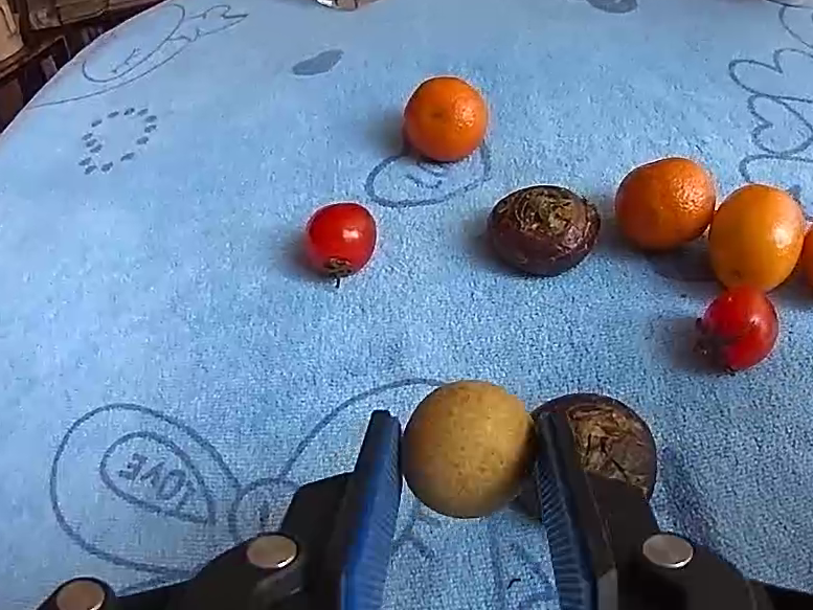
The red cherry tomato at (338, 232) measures 2.7 cm across.
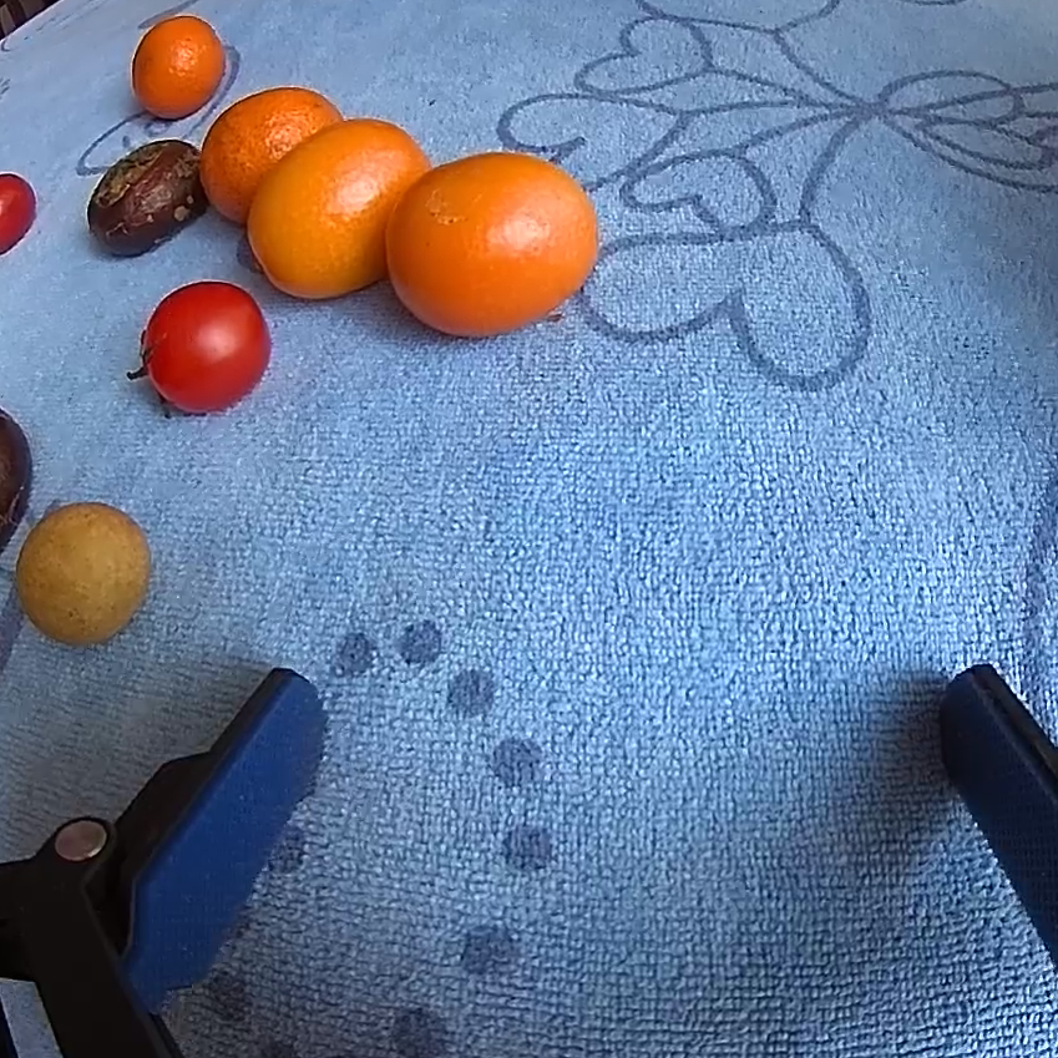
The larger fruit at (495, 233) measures 4.0 cm across.
